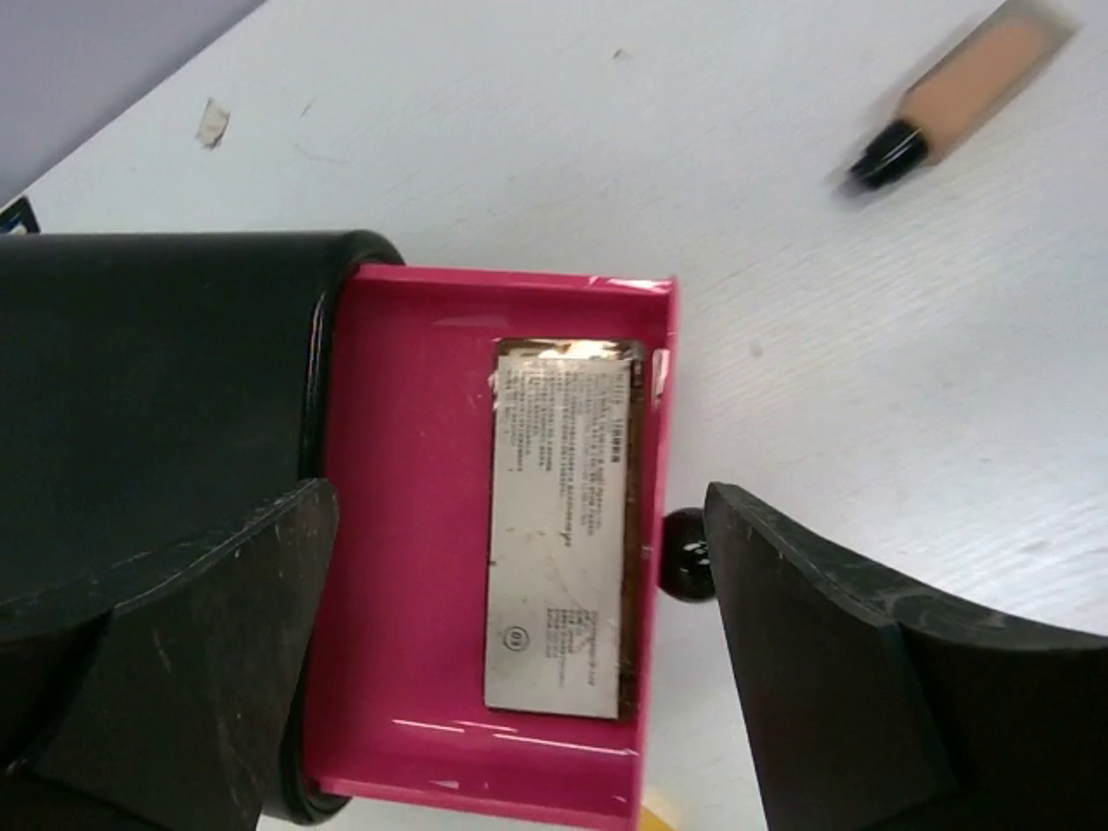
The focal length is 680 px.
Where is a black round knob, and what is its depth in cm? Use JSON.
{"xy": [686, 572], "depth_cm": 22.8}
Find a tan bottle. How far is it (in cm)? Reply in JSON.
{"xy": [1013, 44], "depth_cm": 31.8}
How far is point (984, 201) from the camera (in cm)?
33.8
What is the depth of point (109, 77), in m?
0.431
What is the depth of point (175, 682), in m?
0.088
